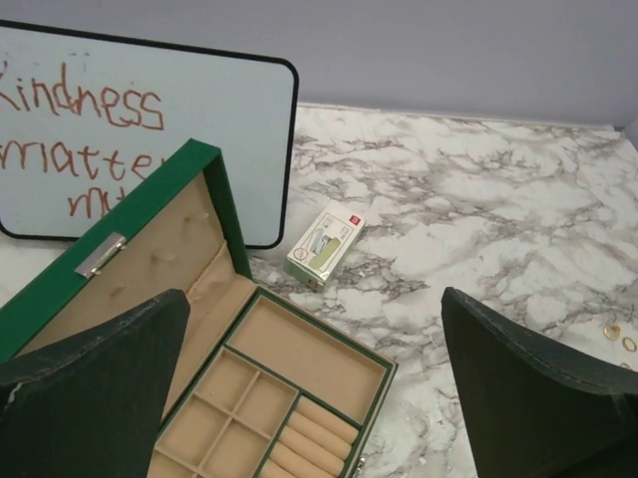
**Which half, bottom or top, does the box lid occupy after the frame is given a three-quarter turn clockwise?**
Bottom

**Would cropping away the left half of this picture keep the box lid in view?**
No

